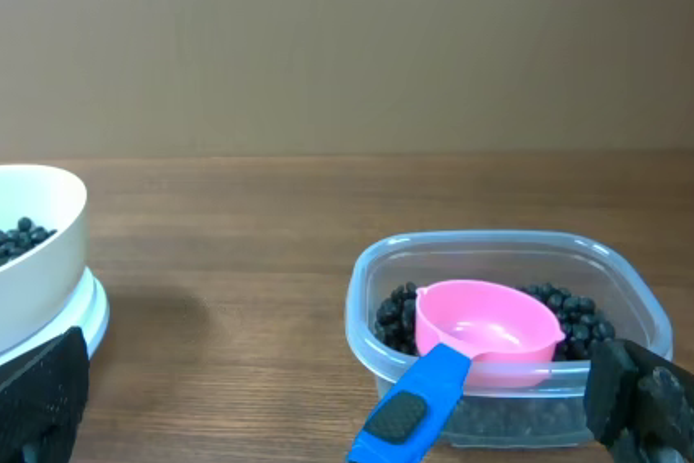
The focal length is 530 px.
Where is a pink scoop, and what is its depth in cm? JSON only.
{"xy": [485, 318], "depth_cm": 30.6}
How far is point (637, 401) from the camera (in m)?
0.084
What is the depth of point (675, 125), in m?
0.601
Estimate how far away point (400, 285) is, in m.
0.338
